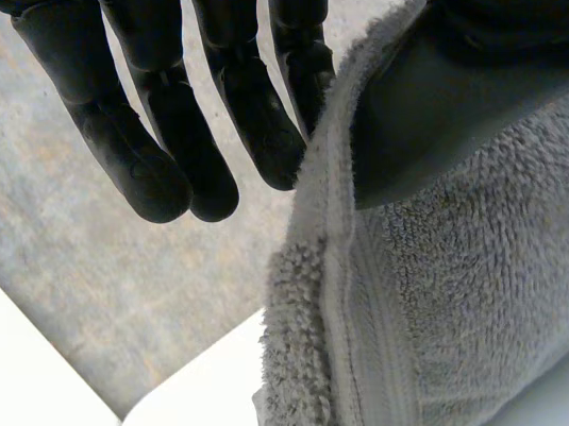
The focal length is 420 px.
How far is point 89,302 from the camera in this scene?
66.4 centimetres

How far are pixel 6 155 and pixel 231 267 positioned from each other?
15.10 inches

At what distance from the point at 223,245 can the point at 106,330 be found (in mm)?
236

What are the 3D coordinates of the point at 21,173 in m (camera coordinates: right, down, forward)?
(-0.398, -0.060, 0.626)

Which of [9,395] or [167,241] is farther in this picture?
[167,241]

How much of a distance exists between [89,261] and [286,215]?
0.332m

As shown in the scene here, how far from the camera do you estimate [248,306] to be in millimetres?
728

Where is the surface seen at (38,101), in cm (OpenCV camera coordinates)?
(-36.9, -16.8, 62.4)

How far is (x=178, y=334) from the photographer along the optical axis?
0.703 m

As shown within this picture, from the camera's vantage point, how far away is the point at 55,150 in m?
0.635

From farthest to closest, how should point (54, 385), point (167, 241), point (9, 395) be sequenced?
point (167, 241) > point (54, 385) > point (9, 395)

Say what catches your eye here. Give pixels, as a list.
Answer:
- towel [449,318]

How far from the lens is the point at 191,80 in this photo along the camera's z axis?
67.7cm

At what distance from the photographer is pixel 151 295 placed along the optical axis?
0.687 m

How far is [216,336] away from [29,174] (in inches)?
15.53

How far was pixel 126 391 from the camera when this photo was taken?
2.260 ft

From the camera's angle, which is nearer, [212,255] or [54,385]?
[54,385]

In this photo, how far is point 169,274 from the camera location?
2.271ft
